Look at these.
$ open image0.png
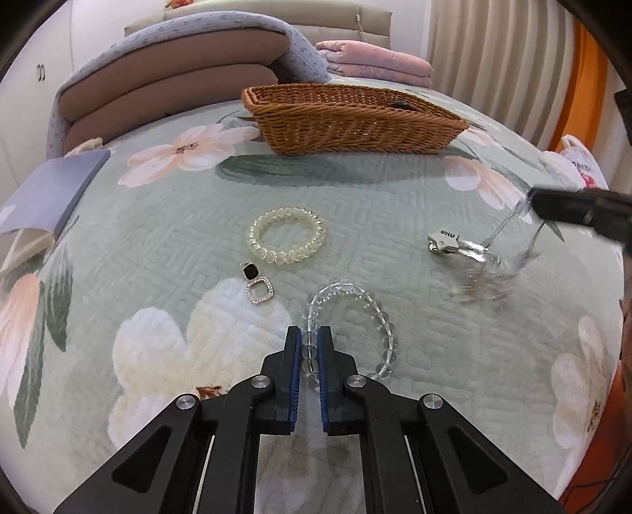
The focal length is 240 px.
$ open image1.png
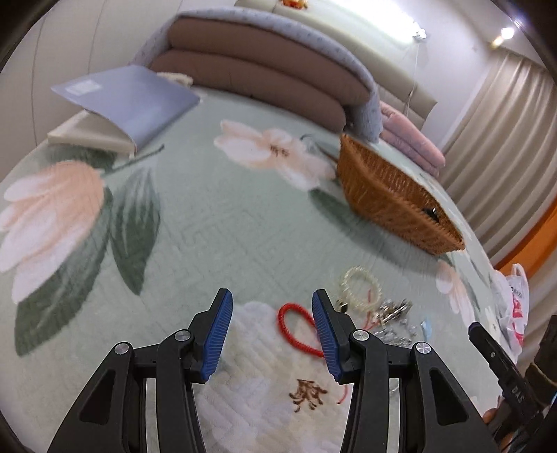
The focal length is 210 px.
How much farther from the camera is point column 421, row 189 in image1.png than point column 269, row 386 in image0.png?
330 mm.
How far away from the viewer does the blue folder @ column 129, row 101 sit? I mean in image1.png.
Approximately 206 mm.
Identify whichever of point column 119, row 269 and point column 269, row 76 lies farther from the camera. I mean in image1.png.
Point column 269, row 76.
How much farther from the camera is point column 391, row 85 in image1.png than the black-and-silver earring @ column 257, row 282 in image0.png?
1125 mm.
